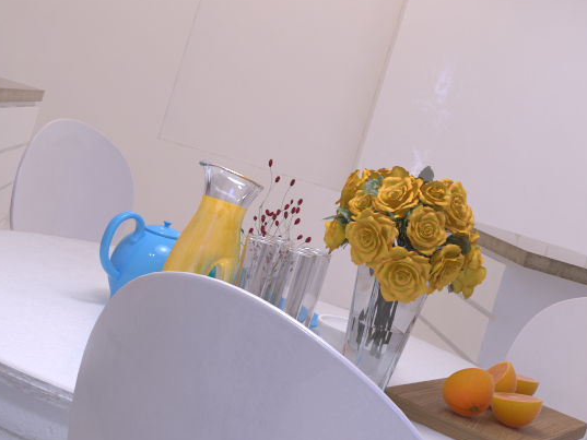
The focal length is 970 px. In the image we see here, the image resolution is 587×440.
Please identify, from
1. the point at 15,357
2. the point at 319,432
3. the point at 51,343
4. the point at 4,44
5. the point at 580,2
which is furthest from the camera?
the point at 580,2

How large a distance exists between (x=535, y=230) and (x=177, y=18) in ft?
8.73

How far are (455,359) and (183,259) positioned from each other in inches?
31.0

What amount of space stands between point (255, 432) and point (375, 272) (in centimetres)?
59

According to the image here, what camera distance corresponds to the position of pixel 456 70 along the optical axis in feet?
20.0

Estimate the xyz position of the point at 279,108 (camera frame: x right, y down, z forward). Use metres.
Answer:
(-0.09, -0.71, 6.13)

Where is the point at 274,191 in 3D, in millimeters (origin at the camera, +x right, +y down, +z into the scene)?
(-113, -178, 6051)

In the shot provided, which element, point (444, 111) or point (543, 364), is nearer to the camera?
point (543, 364)

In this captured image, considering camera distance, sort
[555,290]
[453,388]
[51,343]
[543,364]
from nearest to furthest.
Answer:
[51,343] → [453,388] → [543,364] → [555,290]

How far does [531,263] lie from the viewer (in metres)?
2.70

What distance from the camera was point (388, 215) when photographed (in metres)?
1.32

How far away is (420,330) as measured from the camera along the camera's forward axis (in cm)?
346

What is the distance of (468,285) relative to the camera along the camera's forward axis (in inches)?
55.5

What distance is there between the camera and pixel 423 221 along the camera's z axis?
51.0 inches

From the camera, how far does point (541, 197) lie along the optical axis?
626 centimetres

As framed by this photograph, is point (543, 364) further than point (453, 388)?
Yes

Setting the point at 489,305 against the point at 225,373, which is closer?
the point at 225,373

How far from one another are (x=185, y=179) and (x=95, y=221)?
11.4 ft

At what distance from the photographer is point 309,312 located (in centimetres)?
140

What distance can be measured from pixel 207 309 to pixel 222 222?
2.01ft

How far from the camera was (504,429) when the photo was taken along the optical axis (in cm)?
138

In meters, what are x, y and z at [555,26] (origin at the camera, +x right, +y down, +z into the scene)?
(1.70, -1.25, 6.13)
